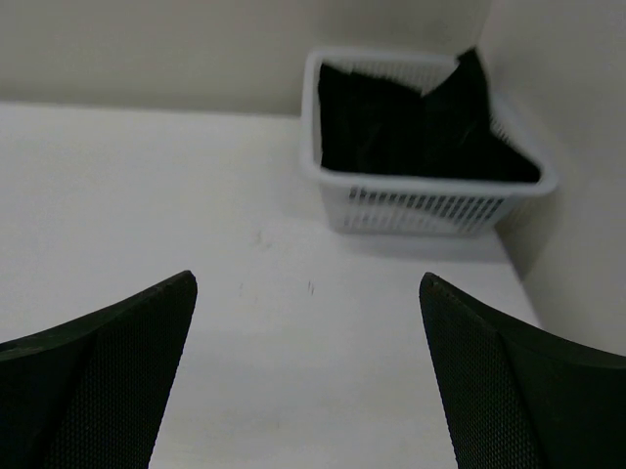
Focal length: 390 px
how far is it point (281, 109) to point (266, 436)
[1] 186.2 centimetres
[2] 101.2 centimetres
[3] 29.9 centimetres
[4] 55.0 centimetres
4
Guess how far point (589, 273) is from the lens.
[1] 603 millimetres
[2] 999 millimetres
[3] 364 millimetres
3
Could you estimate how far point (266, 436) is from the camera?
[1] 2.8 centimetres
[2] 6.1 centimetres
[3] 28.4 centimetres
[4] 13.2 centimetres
3
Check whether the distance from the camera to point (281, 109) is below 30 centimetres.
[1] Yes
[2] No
2
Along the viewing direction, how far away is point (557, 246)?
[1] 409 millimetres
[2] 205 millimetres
1
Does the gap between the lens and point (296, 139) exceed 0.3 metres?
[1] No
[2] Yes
2
